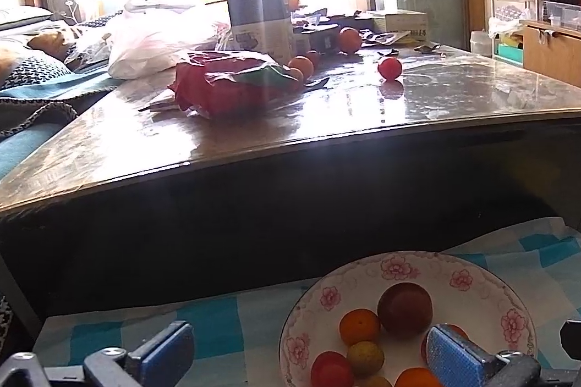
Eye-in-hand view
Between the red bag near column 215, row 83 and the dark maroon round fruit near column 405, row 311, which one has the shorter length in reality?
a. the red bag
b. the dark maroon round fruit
b.
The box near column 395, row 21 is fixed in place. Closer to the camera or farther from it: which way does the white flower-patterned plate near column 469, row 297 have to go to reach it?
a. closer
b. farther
b.
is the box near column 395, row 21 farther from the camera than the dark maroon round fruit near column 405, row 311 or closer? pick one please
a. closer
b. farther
b.
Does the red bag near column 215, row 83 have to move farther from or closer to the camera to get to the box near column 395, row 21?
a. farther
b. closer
a.
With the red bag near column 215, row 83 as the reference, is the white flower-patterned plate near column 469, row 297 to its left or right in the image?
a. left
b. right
b.
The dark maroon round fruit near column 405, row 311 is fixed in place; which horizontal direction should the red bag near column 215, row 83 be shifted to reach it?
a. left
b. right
b.
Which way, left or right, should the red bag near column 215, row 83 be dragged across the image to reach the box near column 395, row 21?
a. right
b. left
a.
